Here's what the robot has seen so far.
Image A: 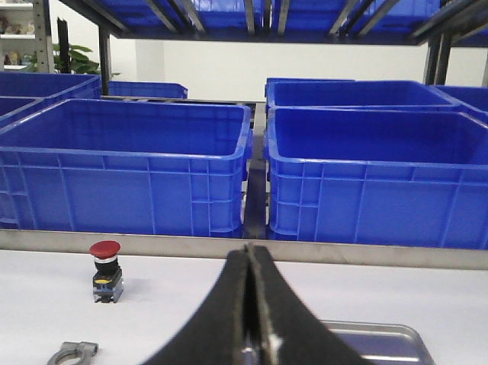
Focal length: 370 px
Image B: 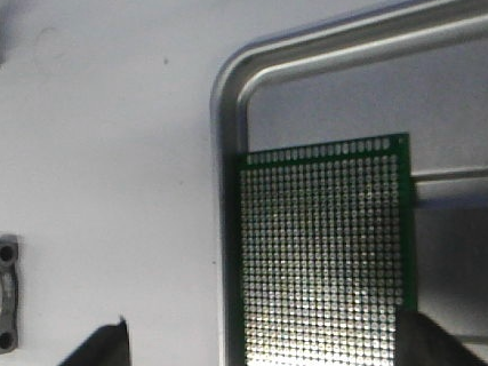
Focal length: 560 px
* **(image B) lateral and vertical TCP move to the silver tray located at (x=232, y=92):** left by 0.4 inches; up by 1.6 inches
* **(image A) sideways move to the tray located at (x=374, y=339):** right by 5.9 inches
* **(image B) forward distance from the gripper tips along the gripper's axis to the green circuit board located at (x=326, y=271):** 2.3 inches
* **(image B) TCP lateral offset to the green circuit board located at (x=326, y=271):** right by 0.8 inches
